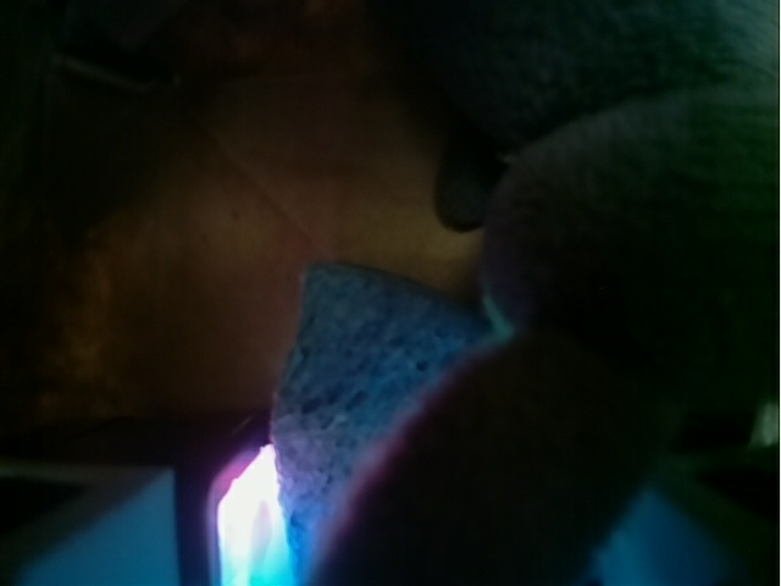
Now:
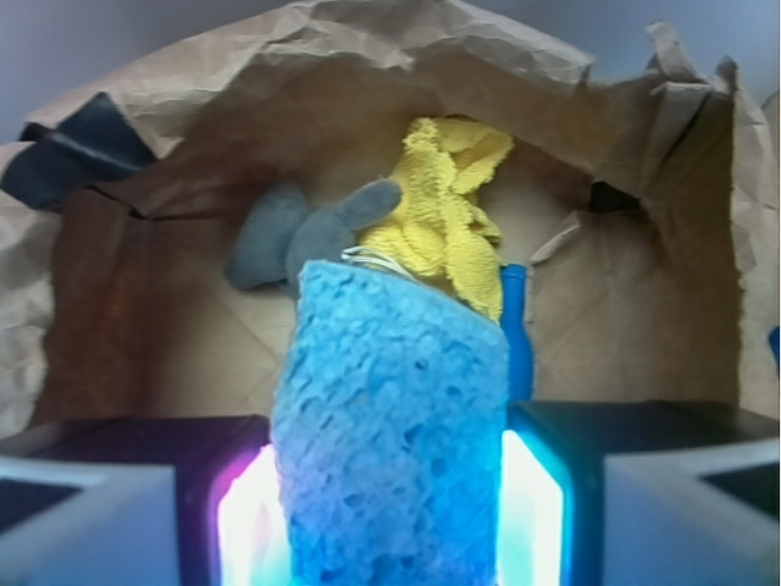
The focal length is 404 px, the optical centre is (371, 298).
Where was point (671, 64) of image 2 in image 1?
out of view
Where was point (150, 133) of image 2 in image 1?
out of view
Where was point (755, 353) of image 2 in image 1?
out of view
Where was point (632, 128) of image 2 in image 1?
out of view
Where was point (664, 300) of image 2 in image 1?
out of view
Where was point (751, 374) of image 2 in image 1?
out of view
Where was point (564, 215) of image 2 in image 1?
out of view
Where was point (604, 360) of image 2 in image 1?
out of view
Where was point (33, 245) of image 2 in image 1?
out of view
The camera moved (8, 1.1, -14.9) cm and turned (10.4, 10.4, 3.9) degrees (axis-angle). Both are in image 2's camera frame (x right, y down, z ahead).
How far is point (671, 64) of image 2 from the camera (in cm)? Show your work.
In image 1: out of view, so can't triangulate
Estimated depth ≈ 9.3 cm
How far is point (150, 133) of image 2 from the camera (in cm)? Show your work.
In image 1: out of view, so can't triangulate
Estimated depth ≈ 10.9 cm
